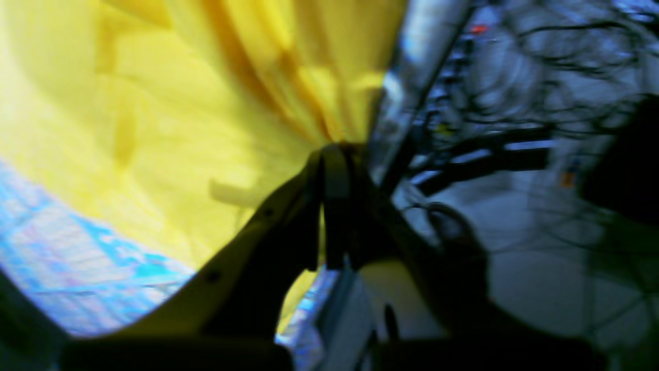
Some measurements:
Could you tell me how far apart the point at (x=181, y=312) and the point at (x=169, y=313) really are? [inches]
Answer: 0.1 inches
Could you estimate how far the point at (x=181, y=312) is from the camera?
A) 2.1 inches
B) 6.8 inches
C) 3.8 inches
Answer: A
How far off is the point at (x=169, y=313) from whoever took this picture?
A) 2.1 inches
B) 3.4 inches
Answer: A
